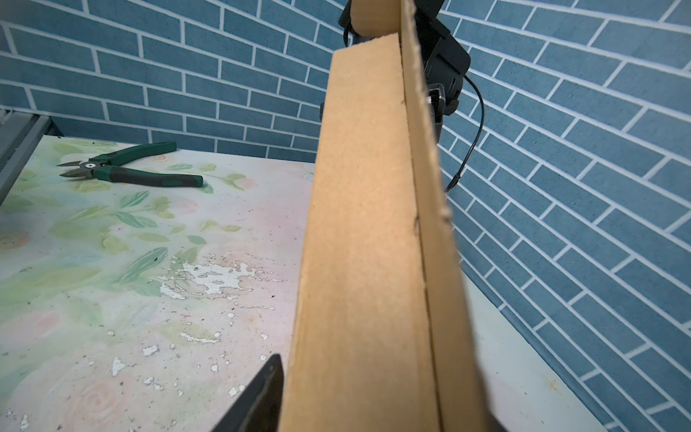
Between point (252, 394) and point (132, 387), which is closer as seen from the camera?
point (252, 394)

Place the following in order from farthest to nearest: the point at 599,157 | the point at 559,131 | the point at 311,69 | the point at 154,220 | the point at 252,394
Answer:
the point at 311,69
the point at 559,131
the point at 599,157
the point at 154,220
the point at 252,394

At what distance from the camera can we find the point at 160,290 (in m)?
0.292

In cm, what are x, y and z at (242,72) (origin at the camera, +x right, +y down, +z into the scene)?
(-24.0, -31.6, 53.4)

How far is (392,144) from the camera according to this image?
9.8 centimetres

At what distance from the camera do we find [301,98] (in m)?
0.630

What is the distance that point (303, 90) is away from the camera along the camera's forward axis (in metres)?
0.619

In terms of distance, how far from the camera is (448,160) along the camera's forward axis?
62.4 centimetres

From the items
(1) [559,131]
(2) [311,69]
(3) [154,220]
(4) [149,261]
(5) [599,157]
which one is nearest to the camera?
(4) [149,261]

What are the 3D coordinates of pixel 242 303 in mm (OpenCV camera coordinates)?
(-142, 95, 317)

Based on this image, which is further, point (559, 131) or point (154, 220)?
point (559, 131)

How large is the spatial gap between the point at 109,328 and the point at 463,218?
0.638 metres

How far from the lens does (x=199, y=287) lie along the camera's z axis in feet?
1.023

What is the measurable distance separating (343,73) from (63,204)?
43.8cm

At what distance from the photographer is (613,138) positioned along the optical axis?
0.386 m

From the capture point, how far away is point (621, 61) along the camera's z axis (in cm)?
37.6

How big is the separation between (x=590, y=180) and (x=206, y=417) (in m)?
0.616

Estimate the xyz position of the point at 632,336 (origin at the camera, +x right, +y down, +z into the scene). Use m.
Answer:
(0.438, 0.160, 0.378)

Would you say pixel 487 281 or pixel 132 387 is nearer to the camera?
pixel 132 387

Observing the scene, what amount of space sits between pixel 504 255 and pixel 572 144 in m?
0.225

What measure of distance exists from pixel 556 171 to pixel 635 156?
0.315 feet

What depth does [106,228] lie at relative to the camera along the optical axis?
32.5cm

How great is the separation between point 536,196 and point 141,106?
80.0 centimetres
